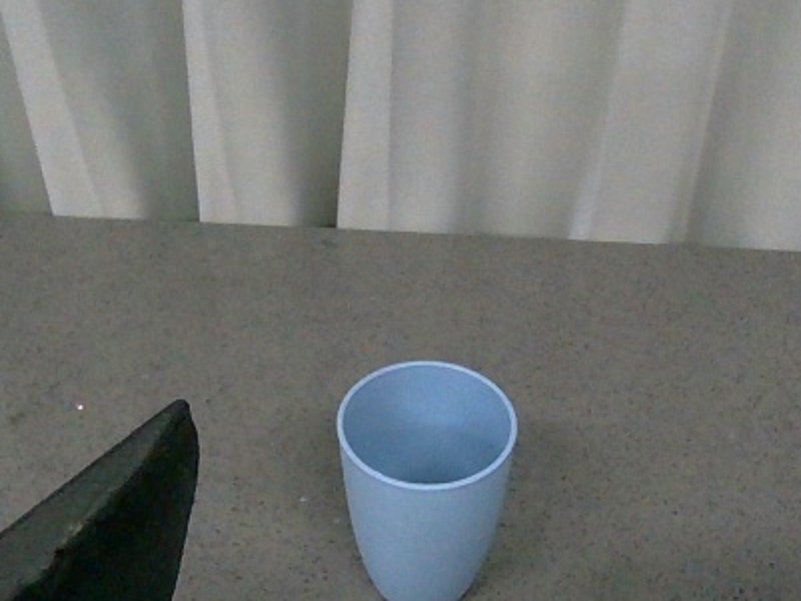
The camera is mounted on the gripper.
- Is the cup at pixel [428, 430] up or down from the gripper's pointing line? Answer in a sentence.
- For pointing at the cup at pixel [428, 430], the required vertical shift in the gripper's own frame is down.
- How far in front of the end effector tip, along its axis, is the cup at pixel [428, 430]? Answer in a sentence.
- To be level with the cup at pixel [428, 430], the gripper must still advance 22.3 cm.
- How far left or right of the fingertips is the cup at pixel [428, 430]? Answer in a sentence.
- To be in line with the cup at pixel [428, 430], the fingertips should slide 1.7 cm left.
